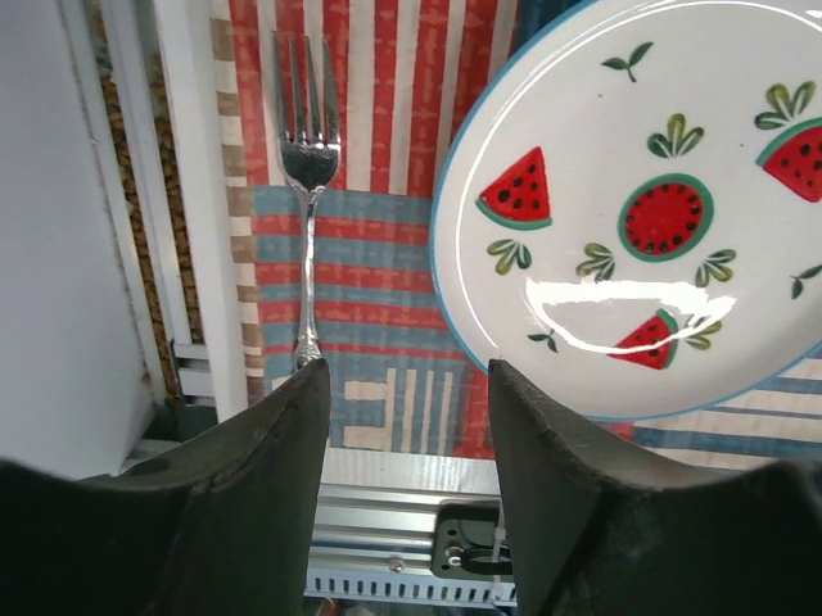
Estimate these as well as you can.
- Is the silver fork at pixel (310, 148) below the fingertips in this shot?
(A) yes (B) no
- (B)
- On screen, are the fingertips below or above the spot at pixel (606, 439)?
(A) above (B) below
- (A)
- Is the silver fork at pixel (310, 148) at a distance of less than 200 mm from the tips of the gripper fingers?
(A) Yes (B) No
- (A)
